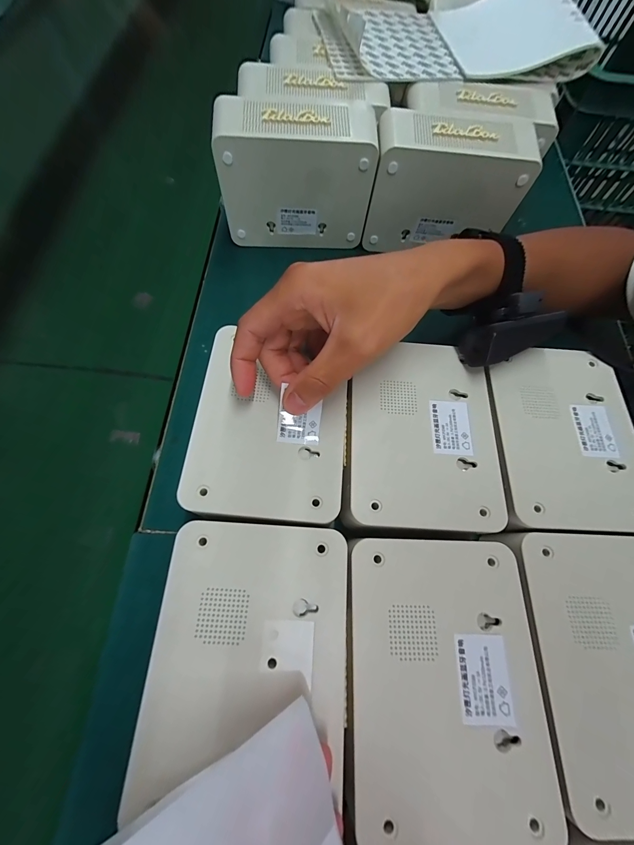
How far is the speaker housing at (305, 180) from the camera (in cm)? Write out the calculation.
Endpoints: (212, 154), (379, 154)
Actual span ≈ 16.2 cm
Span in the image = 379 - 212 = 167 px
Focal length ≈ 310 px
Depth = focal length * actual span / span in the image = 310 * 16.2 / 167 = 30.1 cm
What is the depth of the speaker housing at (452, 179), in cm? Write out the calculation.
Endpoints: (376, 172), (540, 172)
Actual span ≈ 16.5 cm
Span in the image = 540 - 376 = 164 px
Depth = focal length * actual span / span in the image = 310 * 16.5 / 164 = 31.2 cm
